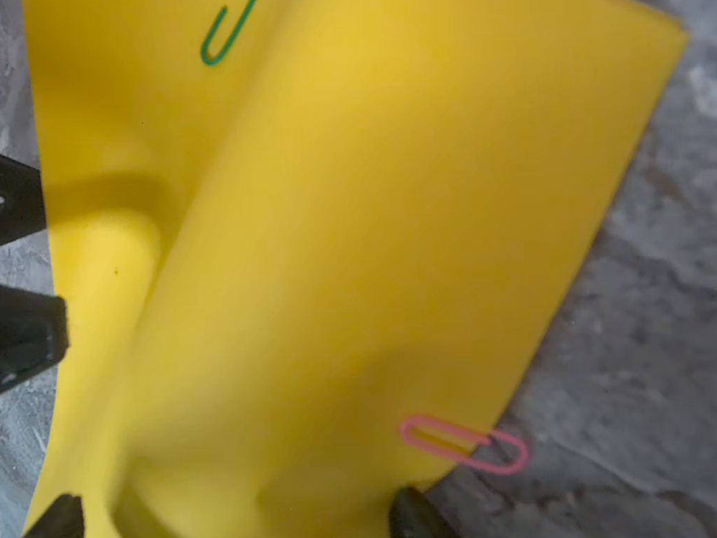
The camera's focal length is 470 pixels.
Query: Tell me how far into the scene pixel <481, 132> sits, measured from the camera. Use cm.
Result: 8.2
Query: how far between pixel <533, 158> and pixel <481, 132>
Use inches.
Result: 0.3
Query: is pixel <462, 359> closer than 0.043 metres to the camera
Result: no
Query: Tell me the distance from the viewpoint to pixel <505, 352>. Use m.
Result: 0.092
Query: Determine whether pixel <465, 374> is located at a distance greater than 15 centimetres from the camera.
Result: no
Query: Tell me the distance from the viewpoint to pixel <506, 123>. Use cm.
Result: 8.2
